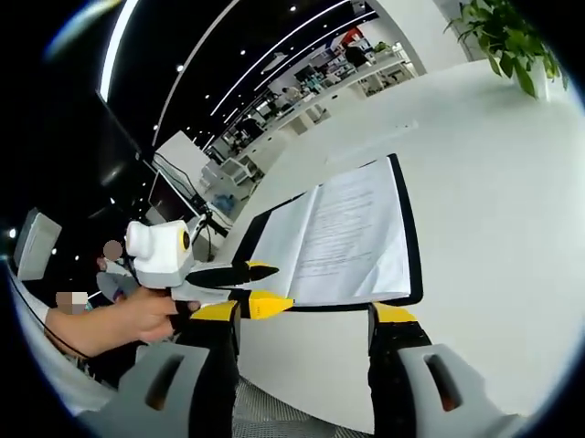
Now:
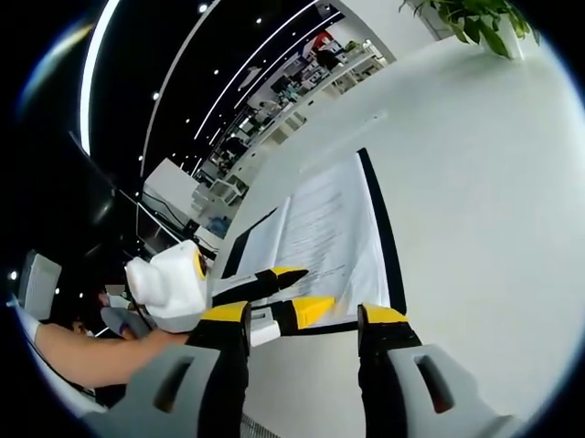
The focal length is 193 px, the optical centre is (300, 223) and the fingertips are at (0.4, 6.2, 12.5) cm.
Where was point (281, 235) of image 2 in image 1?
[309, 220]
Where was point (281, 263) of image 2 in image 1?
[309, 244]
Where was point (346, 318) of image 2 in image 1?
[370, 297]
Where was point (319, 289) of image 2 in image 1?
[345, 271]
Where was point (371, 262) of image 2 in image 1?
[397, 252]
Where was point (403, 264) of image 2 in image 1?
[424, 259]
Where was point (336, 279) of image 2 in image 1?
[362, 264]
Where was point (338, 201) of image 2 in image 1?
[369, 197]
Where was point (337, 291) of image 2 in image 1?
[362, 274]
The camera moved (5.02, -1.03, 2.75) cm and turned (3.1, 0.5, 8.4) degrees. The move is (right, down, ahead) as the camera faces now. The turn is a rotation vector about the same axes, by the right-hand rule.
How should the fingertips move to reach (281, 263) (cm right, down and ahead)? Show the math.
Same point in image 1: (309, 244)
Lens distortion: small
Without the rotation = (309, 244) rotated by (-3.1, -0.5, -8.4) degrees = (311, 253)
Parallax in x = 311 − 281 = 30 px
Pixels from centre = 311 − 300 = 11 px
Depth = (focal length × move right − pixels from centre × move ahead) / parallax = (193 × 5.02 − 11 × 2.75) / 30 = (968.86 − 30.25) / 30 = 938.61 / 30 = 31.3 cm
Right of the camera = (x − centre x) × depth / focal length = (281 − 300) × 31.3 / 193 = -3.1 cm
Down from the camera = (y − centre y) × depth / focal length = (263 − 223) × 31.3 / 193 = 6.5 cm
From the fingertips = (right, down, depth) − fingertips = (-3.1, 6.5, 31.3) − (0.4, 6.2, 12.5) = (-3.5, 0.3, 18.8) cm
Between the fingers? no
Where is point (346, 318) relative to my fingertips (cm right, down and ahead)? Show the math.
Same point in image 1: (370, 297)
Lens distortion: too large to triangulate
Depth ≈ 16.9 cm
Right of the camera ≈ 4.5 cm
Down from the camera ≈ 9.3 cm
From the fingertips = (right, down, depth) − fingertips = (4.5, 9.3, 16.9) − (0.4, 6.2, 12.5) = (4.1, 3.1, 4.4) cm
Between the fingers? no
